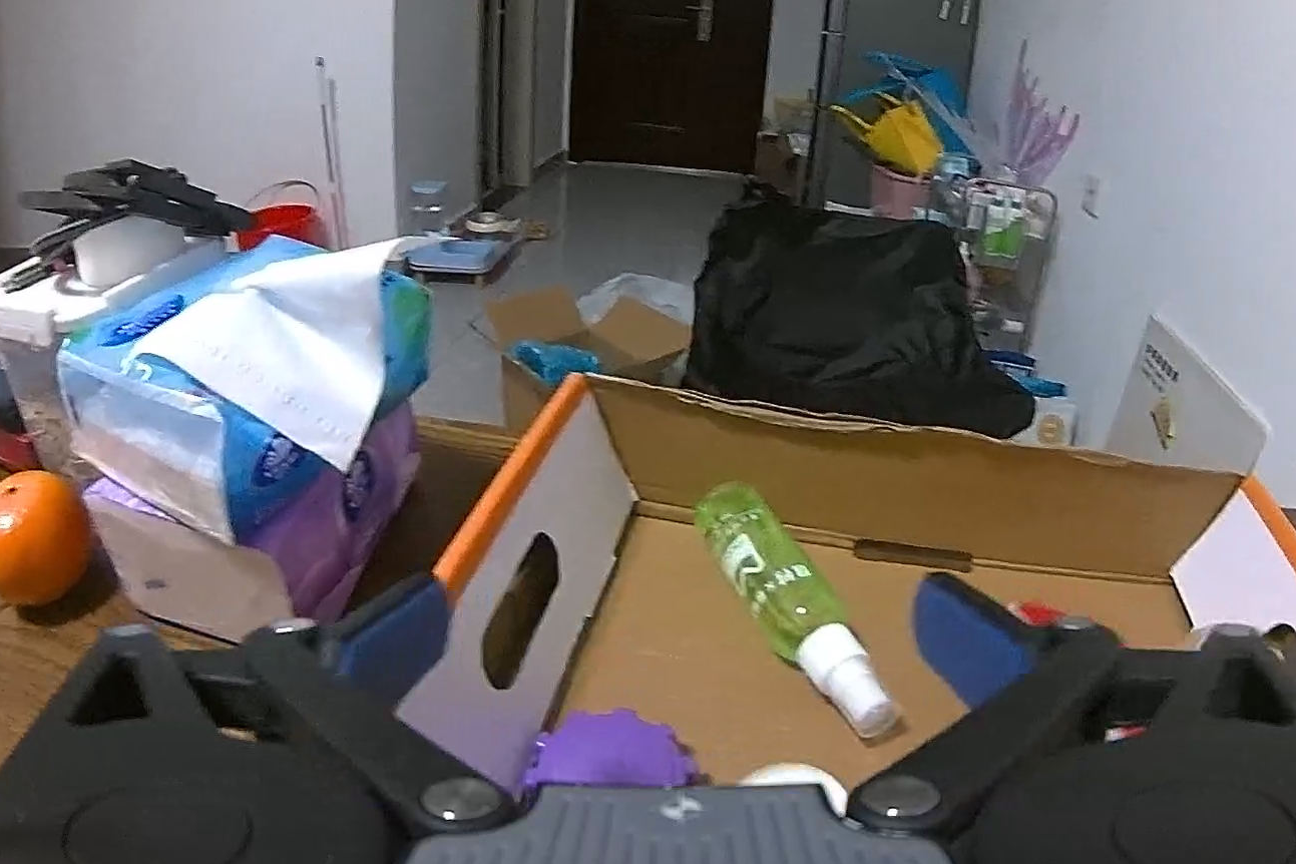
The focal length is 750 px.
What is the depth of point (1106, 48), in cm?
134.7
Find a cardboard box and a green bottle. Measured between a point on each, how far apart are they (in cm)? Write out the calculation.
Cardboard box: pixel (634, 340), depth ≈ 168.2 cm
Green bottle: pixel (796, 606), depth ≈ 26.2 cm
Offset in the image plane ≈ 25.3 cm
Depth offset = 168.2 - 26.2 = 142.0 cm
Straight-line distance = √(offset in the image plane² + depth offset²) = √(25.3² + 142.0²) = 144.2 cm
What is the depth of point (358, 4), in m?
2.036
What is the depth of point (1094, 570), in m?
0.318
